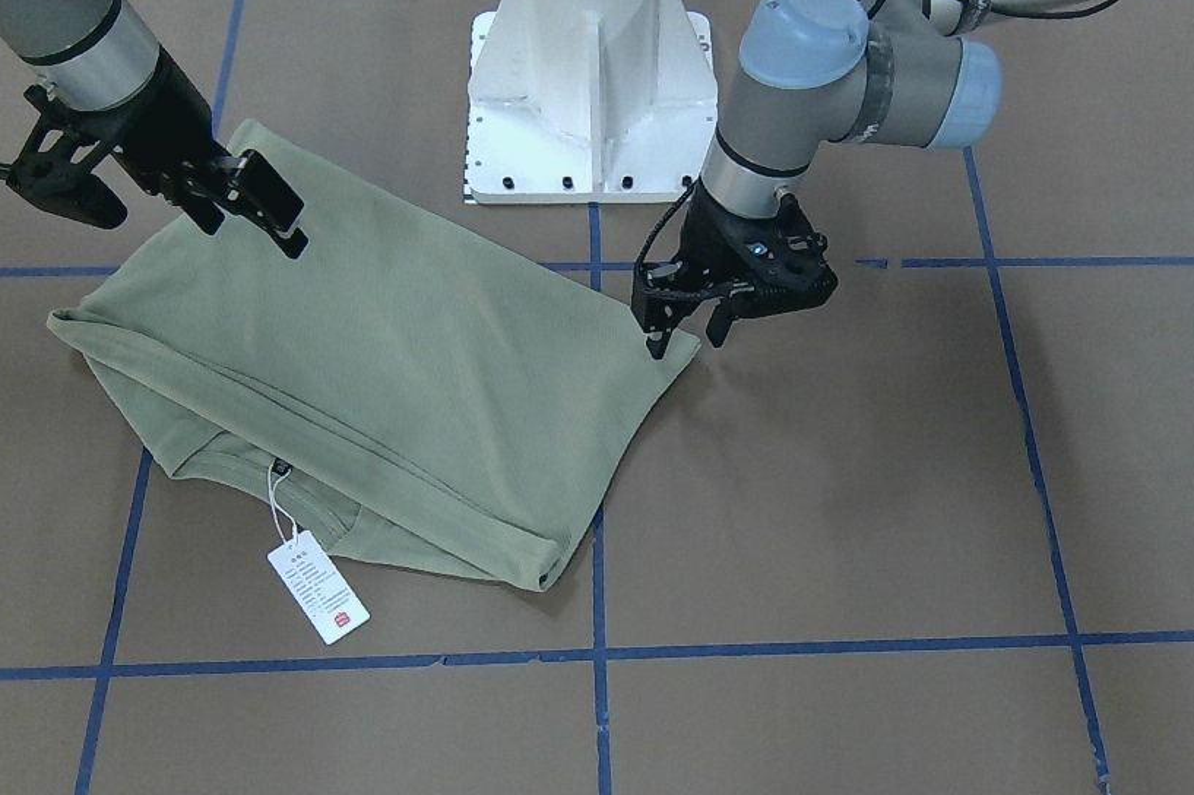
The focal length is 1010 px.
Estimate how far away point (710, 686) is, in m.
0.83
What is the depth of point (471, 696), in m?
0.81
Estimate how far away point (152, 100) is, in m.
0.67
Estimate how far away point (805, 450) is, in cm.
92.3
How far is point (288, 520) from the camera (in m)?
0.87
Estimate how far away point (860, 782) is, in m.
0.80
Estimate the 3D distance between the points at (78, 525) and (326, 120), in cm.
49.5
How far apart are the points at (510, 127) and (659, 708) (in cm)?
63.5
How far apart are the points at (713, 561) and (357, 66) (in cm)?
69.1
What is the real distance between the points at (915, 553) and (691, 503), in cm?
20.1
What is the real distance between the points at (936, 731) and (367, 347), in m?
0.61
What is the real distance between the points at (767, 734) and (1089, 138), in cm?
76.0
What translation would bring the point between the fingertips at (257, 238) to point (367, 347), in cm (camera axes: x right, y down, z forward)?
5.8, 7.0, 10.7
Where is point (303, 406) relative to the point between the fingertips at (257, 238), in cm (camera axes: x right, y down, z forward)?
0.9, 12.9, 7.8
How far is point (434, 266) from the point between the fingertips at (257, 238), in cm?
18.2
